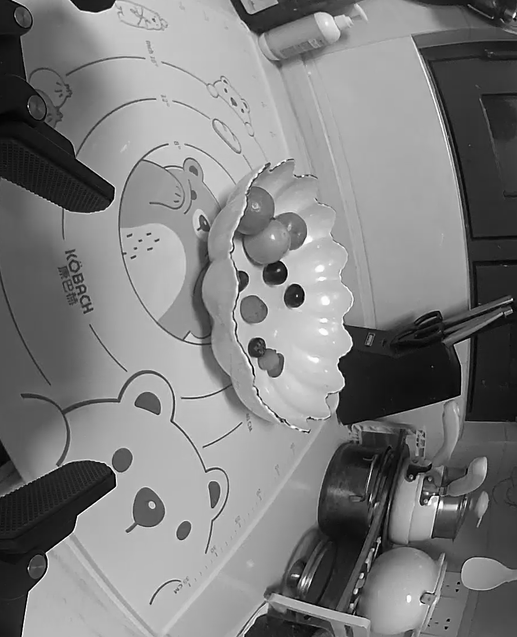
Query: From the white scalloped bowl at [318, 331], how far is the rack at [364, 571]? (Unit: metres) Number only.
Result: 0.380
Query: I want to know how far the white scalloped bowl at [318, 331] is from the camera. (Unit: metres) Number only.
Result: 0.482
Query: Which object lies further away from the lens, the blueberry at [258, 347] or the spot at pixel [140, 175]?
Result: blueberry at [258, 347]
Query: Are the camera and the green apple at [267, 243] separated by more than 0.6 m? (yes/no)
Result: no
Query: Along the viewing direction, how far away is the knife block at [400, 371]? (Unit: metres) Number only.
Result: 0.555
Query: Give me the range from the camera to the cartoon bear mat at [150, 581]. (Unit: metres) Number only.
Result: 0.251
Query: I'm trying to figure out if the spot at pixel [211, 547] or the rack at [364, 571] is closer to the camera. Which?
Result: spot at pixel [211, 547]
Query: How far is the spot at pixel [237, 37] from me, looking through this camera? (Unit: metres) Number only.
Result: 0.423
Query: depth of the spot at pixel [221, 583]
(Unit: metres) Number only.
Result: 0.343
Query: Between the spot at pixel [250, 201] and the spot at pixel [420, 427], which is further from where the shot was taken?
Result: spot at pixel [420, 427]
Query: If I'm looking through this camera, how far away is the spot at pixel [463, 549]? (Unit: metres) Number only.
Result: 0.521
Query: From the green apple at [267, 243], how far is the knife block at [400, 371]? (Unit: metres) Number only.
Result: 0.338
